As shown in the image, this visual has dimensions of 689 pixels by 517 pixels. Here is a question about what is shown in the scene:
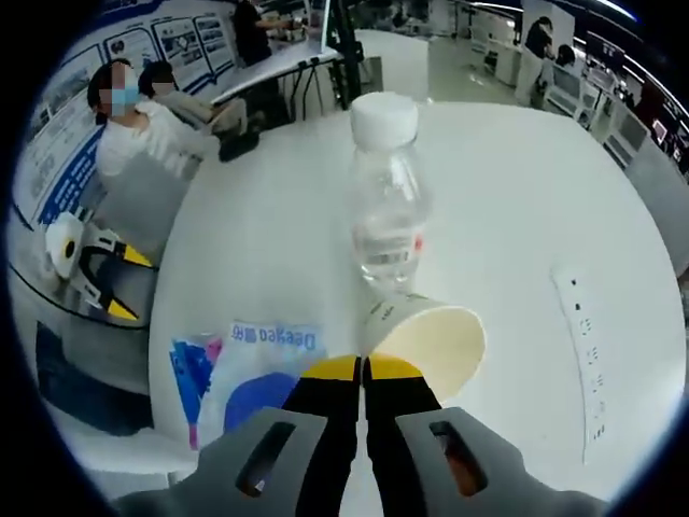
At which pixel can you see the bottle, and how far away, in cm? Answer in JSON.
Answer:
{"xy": [384, 199], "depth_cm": 11.7}

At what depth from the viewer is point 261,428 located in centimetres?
4.4

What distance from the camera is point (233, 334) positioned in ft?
0.646

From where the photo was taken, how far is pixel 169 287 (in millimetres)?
262

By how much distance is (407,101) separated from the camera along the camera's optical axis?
0.282ft

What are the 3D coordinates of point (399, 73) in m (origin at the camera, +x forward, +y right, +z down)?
(1.391, 0.339, -1.422)

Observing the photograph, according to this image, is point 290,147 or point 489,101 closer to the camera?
point 290,147

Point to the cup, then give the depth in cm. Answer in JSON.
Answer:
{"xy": [424, 339], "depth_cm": 10.1}

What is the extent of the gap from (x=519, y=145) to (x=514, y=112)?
198 millimetres

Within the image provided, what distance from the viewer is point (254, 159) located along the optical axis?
15.24 inches

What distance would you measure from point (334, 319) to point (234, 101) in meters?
1.577

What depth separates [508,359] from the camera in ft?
0.561

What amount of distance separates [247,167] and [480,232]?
407 millimetres

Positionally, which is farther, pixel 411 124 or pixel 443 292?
pixel 443 292

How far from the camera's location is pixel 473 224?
0.254 metres

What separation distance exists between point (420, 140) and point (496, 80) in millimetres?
4239

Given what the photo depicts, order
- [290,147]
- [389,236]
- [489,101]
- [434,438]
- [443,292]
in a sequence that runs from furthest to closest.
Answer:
[489,101], [290,147], [443,292], [389,236], [434,438]

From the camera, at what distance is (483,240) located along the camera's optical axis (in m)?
0.241

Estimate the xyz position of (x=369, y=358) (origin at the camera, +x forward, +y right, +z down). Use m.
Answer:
(0.094, 0.005, 0.048)
